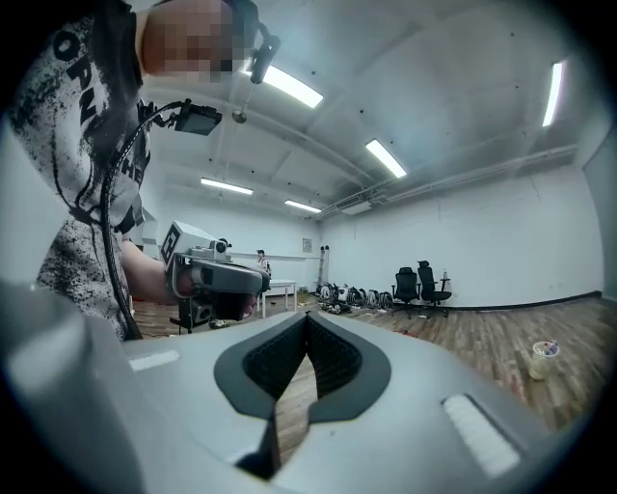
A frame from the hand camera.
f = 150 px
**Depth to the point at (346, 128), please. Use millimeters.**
2260 mm

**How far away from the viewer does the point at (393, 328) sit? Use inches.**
81.1 in

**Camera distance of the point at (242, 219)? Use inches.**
176.3 in

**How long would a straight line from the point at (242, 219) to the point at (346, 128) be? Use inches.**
152.8 in

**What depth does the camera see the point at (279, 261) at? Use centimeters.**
506.8 cm

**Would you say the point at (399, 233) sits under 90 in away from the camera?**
no

